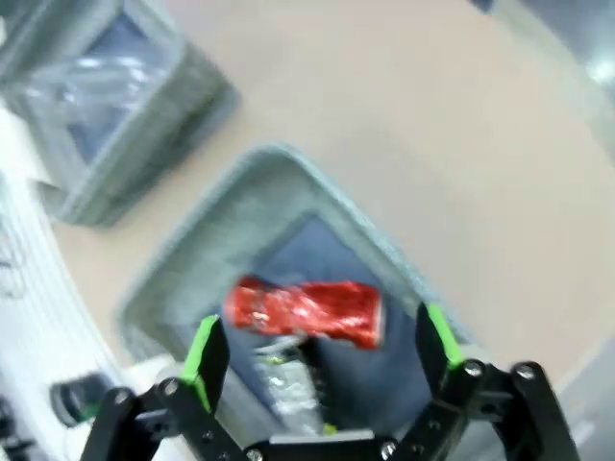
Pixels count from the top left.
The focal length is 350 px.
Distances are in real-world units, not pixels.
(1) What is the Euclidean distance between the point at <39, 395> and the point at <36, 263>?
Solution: roughly 11.4 in
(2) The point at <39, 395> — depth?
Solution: roughly 21.2 in
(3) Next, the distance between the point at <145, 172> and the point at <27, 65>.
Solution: roughly 11.1 in
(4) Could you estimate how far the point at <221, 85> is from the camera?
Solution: roughly 12.6 in
